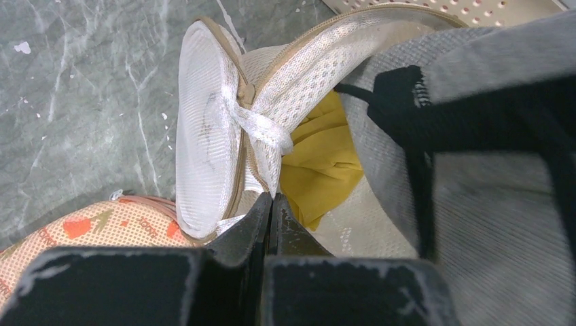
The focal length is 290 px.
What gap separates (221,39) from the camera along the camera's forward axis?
0.508 ft

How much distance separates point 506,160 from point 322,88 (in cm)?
8.0

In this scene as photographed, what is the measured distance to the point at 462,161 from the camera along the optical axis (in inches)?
3.81

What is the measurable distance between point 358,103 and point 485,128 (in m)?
0.06

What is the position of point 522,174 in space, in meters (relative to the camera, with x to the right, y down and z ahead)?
(0.068, 0.003, 0.084)

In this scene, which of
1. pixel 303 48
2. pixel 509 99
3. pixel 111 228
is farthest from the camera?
pixel 111 228

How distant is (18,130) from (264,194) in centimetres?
27.1

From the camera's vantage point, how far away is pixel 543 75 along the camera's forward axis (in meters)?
0.08

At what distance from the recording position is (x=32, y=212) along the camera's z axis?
10.53 inches

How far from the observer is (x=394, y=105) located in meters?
0.11

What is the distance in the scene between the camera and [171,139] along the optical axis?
28.6 centimetres

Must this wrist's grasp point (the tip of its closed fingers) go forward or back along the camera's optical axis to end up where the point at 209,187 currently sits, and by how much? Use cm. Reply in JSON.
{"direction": "forward", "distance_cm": 2.0}

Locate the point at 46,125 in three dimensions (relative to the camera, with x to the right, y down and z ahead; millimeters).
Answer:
(-223, -36, 268)

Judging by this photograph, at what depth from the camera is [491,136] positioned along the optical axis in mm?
88

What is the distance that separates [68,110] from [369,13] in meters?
0.28

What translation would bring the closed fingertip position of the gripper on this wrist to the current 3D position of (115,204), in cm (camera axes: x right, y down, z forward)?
(-14.2, 1.6, 10.2)

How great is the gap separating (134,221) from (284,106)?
193 mm

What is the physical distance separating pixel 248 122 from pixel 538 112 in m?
0.10

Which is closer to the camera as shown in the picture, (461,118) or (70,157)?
(461,118)

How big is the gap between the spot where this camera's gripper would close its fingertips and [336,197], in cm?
15.1

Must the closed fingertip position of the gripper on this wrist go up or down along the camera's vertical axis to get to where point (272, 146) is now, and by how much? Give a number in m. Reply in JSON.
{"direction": "up", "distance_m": 0.026}

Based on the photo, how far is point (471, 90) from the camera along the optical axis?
3.58 inches

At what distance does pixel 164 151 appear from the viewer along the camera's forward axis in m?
0.29

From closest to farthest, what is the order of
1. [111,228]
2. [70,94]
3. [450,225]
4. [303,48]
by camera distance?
[450,225] < [303,48] < [111,228] < [70,94]

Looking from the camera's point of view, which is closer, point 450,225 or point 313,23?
point 450,225

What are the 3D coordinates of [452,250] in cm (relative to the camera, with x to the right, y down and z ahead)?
(5.8, 3.0, 10.2)
